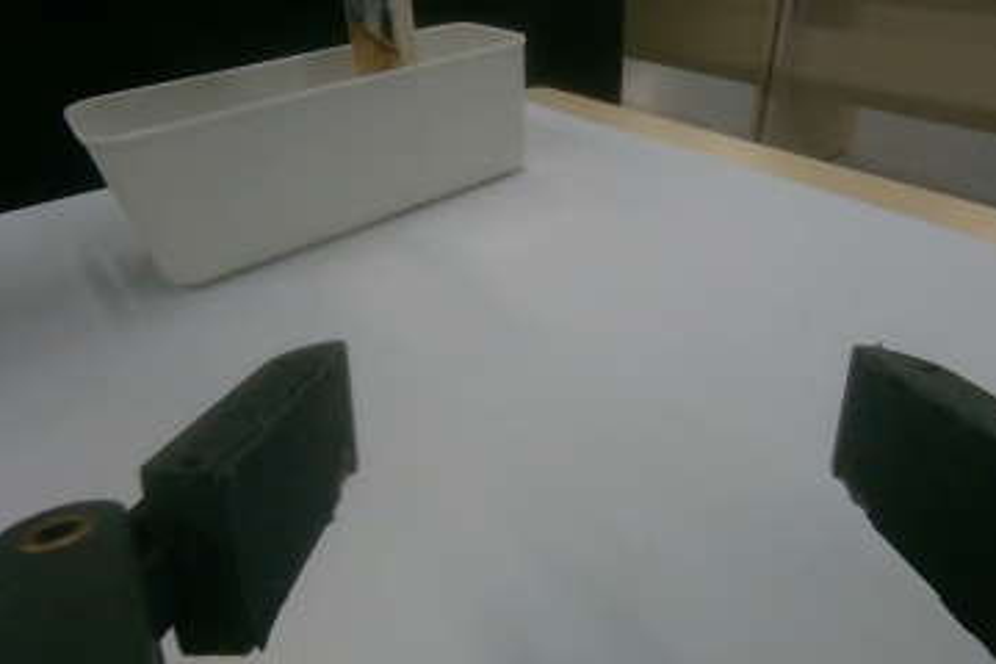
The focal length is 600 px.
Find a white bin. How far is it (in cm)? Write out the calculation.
Pixel: (264, 156)
Opposite edges: (117, 196), (521, 112)
Size in pixels = sqrt((521 - 117)^2 + (196 - 112)^2) = 413 px
Physical size ≈ 25.6 cm
Depth = focal length * physical size / size in pixels = 600 * 25.6 / 413 = 37.2 cm
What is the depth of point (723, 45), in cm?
175.8
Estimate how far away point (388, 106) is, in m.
0.372
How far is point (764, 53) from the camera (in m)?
1.663
